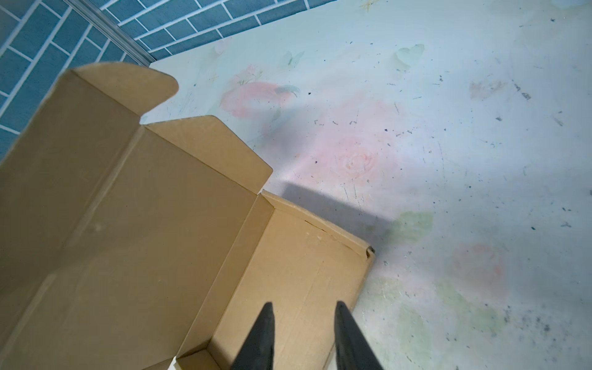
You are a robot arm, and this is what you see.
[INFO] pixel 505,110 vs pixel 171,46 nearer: Pixel 505,110.
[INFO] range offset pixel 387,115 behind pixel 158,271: 9.4 centimetres.
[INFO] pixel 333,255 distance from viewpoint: 23.7 centimetres.
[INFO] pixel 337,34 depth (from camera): 35.4 centimetres.
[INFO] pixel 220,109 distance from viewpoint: 41.9 centimetres.
